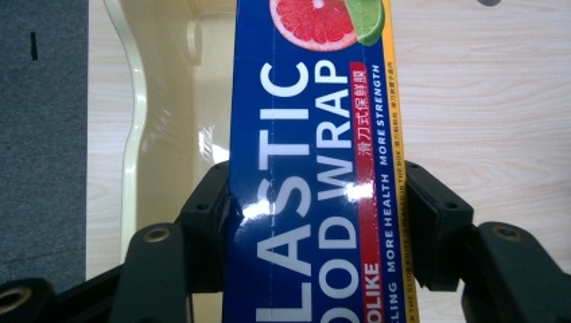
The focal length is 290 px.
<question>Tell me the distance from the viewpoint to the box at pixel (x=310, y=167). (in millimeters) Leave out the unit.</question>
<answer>84</answer>
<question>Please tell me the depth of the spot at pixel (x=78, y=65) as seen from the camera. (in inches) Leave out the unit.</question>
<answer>41.0</answer>
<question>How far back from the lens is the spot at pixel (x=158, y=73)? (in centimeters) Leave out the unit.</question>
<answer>25.1</answer>
